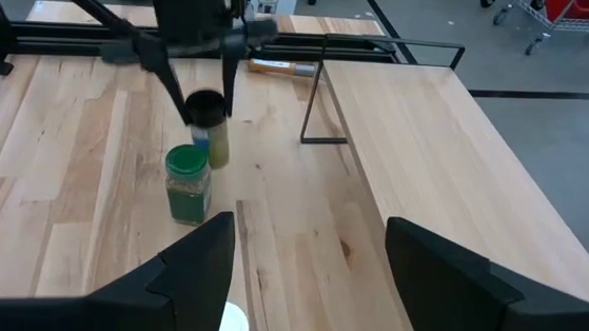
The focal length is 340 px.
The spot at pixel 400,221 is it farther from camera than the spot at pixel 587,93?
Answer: No
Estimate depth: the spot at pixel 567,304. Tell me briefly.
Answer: About 5.9 cm.
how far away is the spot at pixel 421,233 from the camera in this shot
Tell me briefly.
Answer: I'd say 9.3 cm.
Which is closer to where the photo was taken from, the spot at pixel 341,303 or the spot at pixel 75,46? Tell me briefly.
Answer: The spot at pixel 341,303 is closest.
